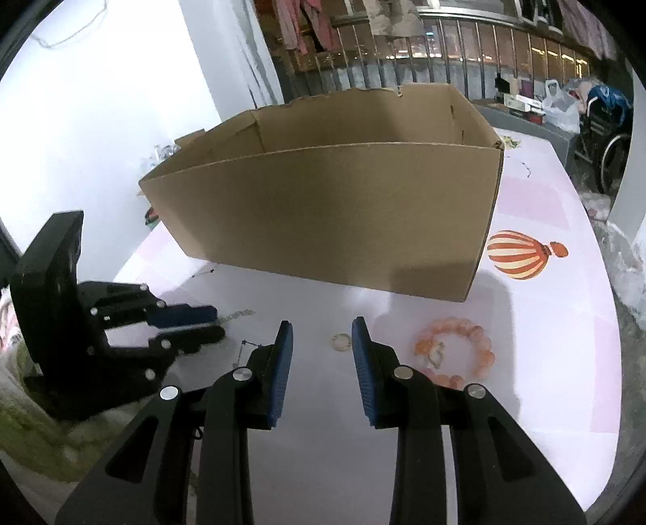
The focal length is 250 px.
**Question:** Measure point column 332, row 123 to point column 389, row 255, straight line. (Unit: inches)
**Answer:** 9.4

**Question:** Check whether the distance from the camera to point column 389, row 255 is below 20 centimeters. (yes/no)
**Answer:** Yes

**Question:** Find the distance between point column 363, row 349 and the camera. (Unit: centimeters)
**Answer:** 9.2

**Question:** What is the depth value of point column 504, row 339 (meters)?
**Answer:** 0.126

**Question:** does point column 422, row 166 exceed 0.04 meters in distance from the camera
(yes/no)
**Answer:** Yes

